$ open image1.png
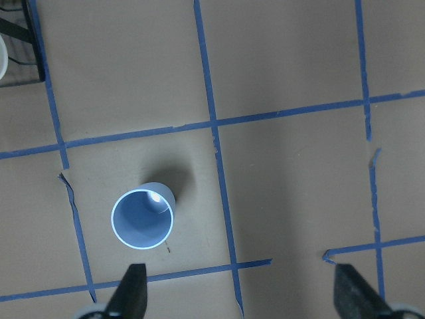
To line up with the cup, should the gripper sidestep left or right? left
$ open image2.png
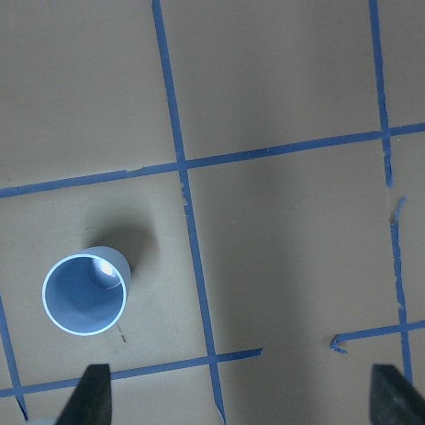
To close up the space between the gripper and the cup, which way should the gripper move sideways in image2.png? left
